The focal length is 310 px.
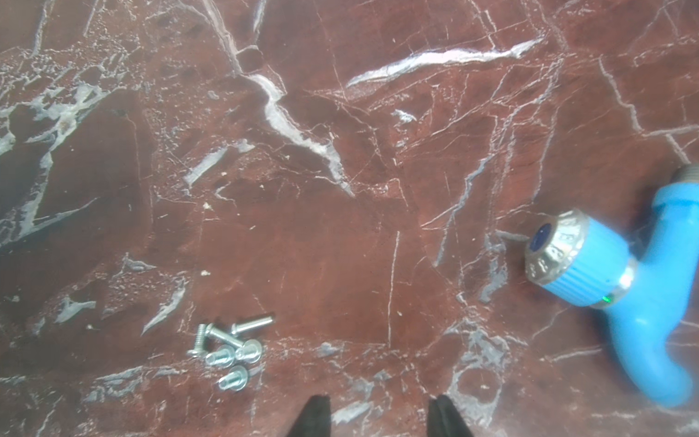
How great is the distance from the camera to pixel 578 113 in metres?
0.182

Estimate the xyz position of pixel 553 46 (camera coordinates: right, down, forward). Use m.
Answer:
(0.135, -0.105, 0.198)

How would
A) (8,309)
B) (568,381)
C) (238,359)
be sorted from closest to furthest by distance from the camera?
(568,381), (238,359), (8,309)

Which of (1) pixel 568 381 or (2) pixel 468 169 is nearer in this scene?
(1) pixel 568 381

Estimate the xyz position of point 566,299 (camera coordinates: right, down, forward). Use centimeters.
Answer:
(10.4, 3.6, 13.8)

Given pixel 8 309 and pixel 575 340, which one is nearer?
pixel 575 340

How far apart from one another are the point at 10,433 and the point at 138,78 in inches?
8.69

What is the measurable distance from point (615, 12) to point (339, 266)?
238mm

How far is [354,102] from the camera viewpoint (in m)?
0.212

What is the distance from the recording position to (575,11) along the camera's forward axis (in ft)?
0.661

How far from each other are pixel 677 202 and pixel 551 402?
0.369 feet

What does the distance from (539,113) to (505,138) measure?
0.027 meters

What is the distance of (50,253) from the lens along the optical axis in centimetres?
21.9

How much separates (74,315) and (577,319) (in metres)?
0.293

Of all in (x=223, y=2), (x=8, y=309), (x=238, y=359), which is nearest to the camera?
(x=238, y=359)

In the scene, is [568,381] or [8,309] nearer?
[568,381]

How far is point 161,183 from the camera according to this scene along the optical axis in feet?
0.721

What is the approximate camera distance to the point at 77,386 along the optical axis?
192 mm

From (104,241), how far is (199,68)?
12.7 centimetres

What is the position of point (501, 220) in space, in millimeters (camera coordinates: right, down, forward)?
(89, 1, 174)

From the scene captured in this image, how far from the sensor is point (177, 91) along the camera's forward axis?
0.238m

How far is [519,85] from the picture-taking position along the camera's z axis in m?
0.194

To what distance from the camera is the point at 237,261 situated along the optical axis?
0.641 feet
